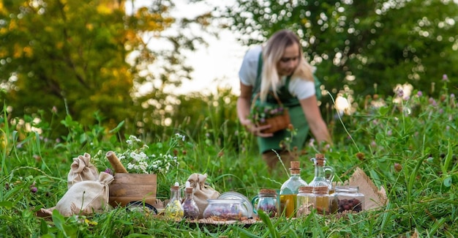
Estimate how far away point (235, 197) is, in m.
2.904
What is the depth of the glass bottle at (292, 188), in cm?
305.1
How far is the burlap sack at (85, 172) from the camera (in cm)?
297.9
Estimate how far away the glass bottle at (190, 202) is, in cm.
284.0
